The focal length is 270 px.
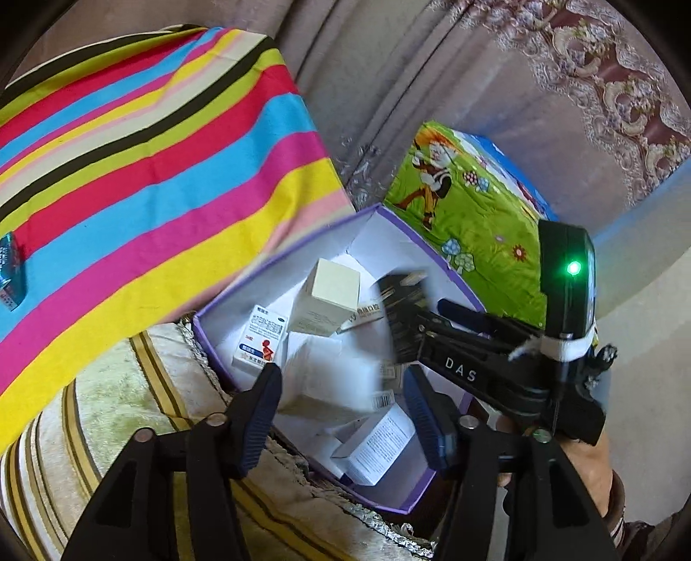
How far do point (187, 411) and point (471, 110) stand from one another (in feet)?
3.385

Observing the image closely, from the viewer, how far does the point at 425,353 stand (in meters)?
0.150

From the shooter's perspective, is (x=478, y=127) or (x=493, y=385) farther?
(x=478, y=127)

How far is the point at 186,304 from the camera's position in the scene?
188mm

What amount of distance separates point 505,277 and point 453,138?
35.8 centimetres

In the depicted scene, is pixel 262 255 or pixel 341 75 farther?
pixel 341 75

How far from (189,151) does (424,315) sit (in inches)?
12.78

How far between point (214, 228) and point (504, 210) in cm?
54.1

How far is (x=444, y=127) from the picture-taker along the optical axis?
1.816 ft

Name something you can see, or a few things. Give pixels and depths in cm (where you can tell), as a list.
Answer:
- black box (404, 310): 20.4 cm
- striped cloth (151, 171): 22.7 cm
- open purple box (301, 255)
- plain white box (332, 367)
- cream cube (332, 289): 26.8 cm
- medicine pack (261, 331): 27.3 cm

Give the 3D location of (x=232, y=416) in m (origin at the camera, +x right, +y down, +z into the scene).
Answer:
(-0.036, 0.040, 0.078)

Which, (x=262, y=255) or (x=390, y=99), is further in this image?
(x=390, y=99)

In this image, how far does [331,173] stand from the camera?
1.021 feet

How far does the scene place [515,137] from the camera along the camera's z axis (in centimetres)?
75.6

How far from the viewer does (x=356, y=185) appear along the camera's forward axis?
1.059 metres

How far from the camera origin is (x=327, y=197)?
0.994ft

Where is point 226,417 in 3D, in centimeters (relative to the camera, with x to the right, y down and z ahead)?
(-3.7, 3.9, 7.5)

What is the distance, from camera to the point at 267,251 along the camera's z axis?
0.228 metres
